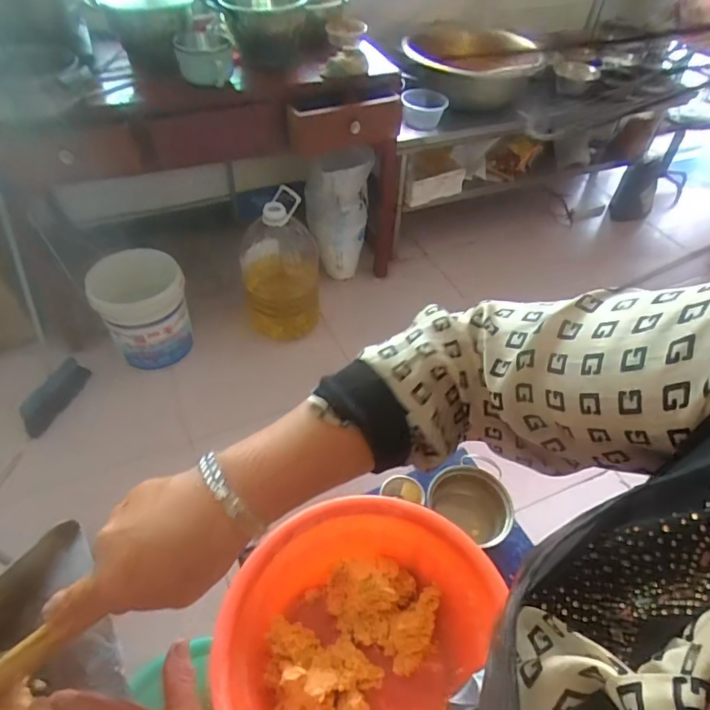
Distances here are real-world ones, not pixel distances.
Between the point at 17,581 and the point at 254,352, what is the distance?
144.8 centimetres

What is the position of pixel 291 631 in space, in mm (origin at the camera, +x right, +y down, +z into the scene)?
(-101, 435, 782)

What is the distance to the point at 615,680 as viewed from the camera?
0.570 ft

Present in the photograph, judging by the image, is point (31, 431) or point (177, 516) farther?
point (31, 431)

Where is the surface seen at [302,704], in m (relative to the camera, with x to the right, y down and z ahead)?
(-0.077, 0.511, 0.726)

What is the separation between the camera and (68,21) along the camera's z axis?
1.403 meters

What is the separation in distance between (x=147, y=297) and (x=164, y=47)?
69.7 cm

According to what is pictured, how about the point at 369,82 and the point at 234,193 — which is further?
the point at 234,193

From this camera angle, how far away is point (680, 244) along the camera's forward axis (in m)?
2.307

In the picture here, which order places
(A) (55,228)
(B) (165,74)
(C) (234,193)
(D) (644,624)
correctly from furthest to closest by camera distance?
(C) (234,193)
(A) (55,228)
(B) (165,74)
(D) (644,624)

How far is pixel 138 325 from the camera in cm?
157.7

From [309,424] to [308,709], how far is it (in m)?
0.621

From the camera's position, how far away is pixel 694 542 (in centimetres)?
19.4

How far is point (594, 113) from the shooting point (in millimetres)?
2207

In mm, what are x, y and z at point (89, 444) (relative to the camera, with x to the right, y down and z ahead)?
(-837, 282, 1565)

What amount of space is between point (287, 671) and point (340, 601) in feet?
0.456

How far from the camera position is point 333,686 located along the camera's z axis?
746mm

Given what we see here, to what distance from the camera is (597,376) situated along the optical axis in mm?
270

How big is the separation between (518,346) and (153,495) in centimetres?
25.0

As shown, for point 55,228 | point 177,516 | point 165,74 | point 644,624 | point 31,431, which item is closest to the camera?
point 644,624

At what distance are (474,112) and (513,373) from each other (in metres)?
1.789

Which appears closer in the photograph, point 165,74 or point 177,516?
point 177,516

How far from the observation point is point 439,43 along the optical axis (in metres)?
2.194
